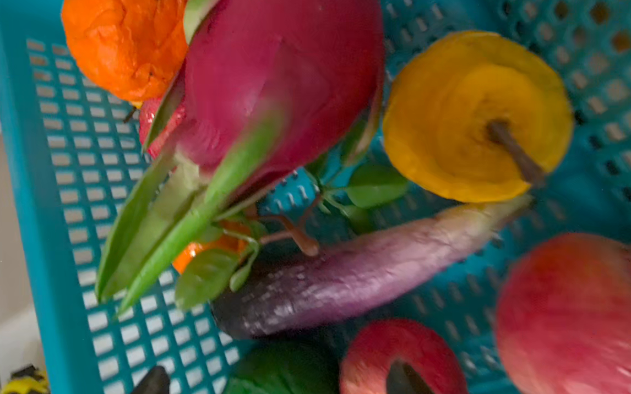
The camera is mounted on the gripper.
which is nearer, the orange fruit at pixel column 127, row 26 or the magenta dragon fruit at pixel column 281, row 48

magenta dragon fruit

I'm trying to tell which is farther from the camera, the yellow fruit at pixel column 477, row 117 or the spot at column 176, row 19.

spot at column 176, row 19

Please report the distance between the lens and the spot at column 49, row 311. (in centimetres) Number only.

16.5

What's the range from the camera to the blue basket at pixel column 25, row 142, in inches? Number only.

7.3

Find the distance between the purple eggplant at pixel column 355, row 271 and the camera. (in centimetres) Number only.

17.9

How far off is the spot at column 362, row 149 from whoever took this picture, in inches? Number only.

6.8

